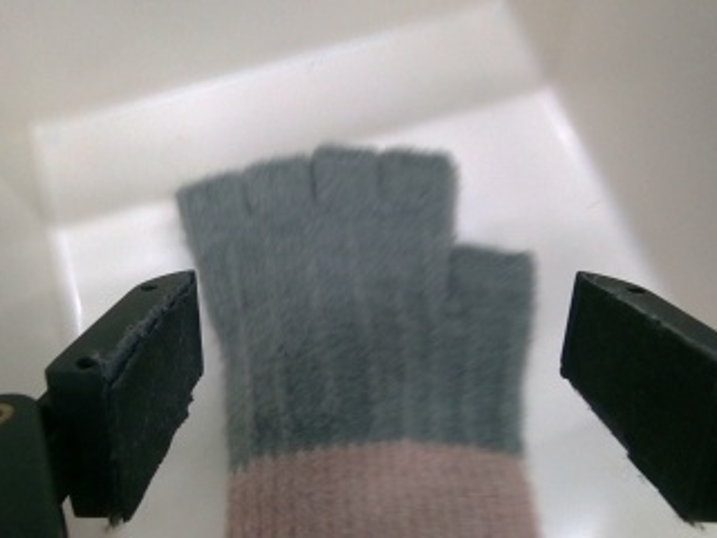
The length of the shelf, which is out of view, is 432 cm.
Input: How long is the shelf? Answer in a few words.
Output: 432 cm
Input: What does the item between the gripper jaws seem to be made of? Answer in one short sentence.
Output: It seems to be made of soft, fuzzy knitted yarn.
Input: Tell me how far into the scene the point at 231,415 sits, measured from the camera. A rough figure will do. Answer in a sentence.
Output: The point at 231,415 has a depth from the camera of 6 in.
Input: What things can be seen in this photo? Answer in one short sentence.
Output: A grey and pink fingerless glove lies in a white container, with two black gripper jaws at the sides.
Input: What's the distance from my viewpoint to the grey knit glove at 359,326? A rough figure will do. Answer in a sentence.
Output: From where the picture was taken, the grey knit glove at 359,326 is about 7 in away.
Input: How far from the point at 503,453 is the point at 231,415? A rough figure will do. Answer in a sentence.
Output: A straight line from the point at 231,415 to the point at 503,453 would be 4 in long.
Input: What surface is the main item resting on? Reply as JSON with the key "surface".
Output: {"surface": "the smooth white bottom of a container with raised sides"}
